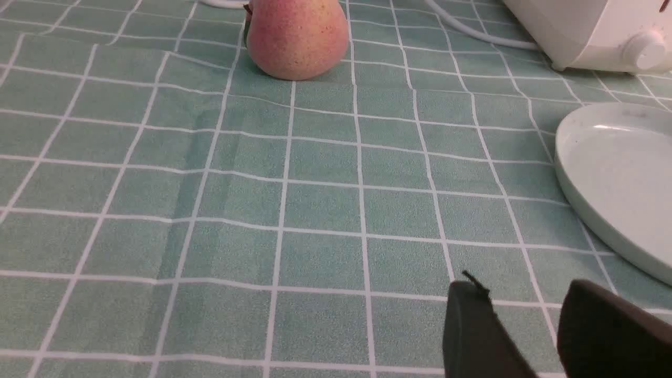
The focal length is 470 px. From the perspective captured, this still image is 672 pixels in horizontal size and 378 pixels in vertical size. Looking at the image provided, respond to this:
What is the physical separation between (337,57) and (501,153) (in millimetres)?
145

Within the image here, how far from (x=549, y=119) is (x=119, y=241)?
1.098ft

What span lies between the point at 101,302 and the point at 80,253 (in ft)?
0.104

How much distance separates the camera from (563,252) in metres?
0.291

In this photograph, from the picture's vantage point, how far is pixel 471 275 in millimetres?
265

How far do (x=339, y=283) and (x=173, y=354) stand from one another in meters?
0.085

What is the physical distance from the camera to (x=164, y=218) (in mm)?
254

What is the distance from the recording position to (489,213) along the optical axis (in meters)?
0.307

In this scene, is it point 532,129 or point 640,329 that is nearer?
point 640,329

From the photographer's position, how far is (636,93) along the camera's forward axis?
0.445 meters

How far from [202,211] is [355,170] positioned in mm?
102

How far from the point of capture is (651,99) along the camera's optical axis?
44.4 centimetres

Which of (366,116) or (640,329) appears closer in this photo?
(640,329)

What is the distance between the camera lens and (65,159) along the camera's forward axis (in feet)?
0.893

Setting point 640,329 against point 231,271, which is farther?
point 231,271

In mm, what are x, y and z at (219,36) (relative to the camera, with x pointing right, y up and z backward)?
(-103, 135, -403)

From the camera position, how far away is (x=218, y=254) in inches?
9.54

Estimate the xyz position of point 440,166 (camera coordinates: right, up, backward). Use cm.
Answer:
(7.0, 2.0, -33.3)

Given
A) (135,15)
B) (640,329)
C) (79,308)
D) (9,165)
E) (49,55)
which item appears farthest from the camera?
(135,15)

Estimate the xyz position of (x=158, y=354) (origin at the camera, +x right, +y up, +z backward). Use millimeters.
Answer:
(-77, -68, -202)

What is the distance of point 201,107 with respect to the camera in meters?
0.328

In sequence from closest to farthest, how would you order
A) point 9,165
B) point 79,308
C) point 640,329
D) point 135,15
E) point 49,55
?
point 640,329 → point 79,308 → point 9,165 → point 49,55 → point 135,15

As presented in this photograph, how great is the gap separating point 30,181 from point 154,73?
12.4 cm
